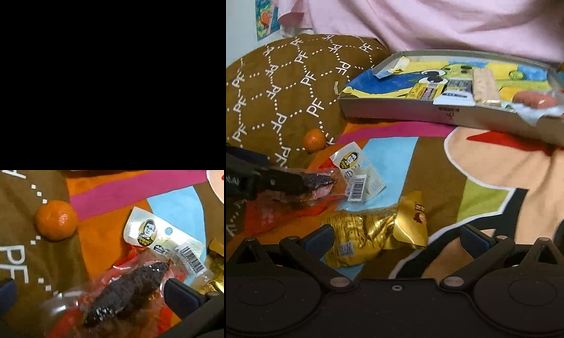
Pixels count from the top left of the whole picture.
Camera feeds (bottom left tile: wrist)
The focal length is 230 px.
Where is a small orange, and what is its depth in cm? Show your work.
Pixel: (57, 220)
Endpoints: (35, 225), (77, 215)
Span in pixels = √((77 - 35)² + (225 - 215)²) = 43 px
Physical span ≈ 3.8 cm
Distance = focal length · physical span / span in pixels = 230 · 3.8 / 43 = 20.3 cm
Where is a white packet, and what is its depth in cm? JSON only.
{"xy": [162, 238], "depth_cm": 20.8}
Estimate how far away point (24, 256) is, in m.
0.183
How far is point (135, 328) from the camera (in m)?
0.152
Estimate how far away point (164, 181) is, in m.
0.242
